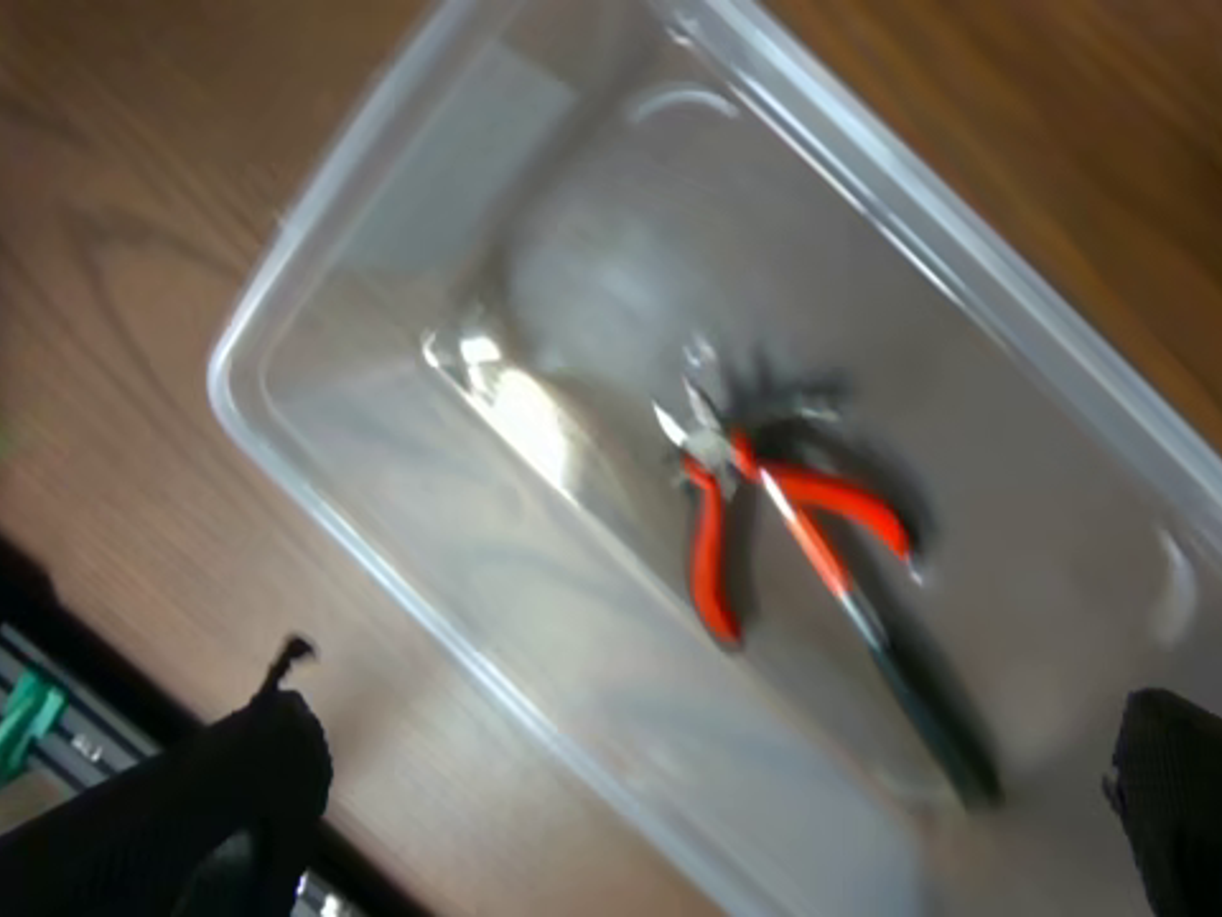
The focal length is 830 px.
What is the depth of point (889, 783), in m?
0.338
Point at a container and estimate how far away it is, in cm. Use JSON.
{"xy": [614, 199], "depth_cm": 30.3}
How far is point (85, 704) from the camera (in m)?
0.384
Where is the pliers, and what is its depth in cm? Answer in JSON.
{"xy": [716, 454], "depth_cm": 29.4}
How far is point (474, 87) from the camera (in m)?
0.228
